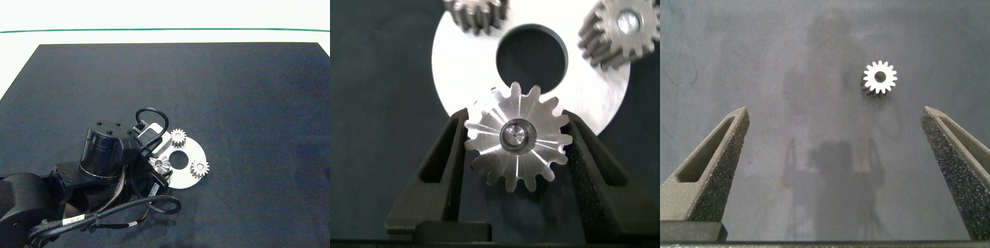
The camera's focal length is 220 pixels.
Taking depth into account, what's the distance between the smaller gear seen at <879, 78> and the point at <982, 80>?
Roughly 141 millimetres in a straight line.
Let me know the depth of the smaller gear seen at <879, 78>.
It's roughly 294 millimetres from the lens.
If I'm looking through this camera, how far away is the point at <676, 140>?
About 297 millimetres.
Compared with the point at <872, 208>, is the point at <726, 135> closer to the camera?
yes
